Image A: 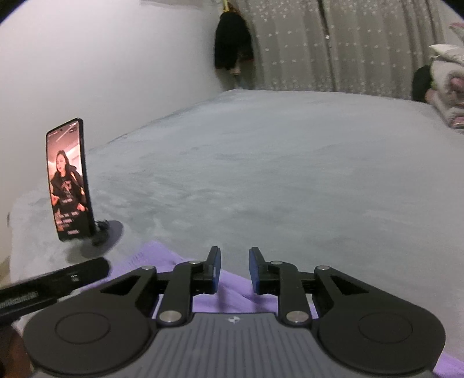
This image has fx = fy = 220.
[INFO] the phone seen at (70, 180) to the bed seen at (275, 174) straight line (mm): 314
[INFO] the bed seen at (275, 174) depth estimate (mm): 332
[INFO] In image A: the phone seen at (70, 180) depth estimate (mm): 246
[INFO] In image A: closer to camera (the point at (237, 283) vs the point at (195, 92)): point at (237, 283)
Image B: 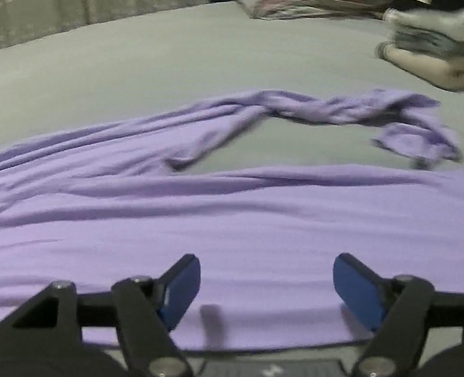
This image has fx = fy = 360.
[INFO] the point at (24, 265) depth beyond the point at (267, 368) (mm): 148
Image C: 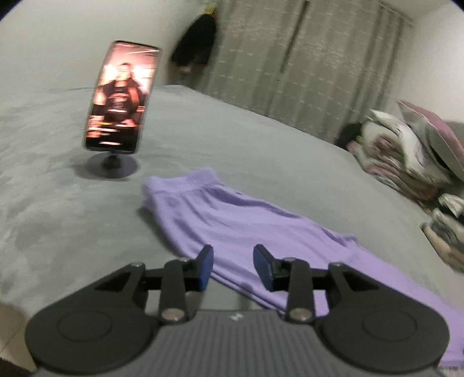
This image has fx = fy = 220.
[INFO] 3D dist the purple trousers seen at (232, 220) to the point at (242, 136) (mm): 510
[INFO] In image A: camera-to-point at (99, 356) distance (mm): 34
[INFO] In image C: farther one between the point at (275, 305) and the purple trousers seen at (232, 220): purple trousers seen at (232, 220)
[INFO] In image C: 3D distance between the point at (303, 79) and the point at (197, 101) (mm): 1770
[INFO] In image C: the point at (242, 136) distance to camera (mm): 694
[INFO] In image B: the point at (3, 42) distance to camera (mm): 2054
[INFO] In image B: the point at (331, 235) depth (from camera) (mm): 213
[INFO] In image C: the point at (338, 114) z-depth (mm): 2313
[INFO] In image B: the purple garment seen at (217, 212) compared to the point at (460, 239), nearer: point at (460, 239)
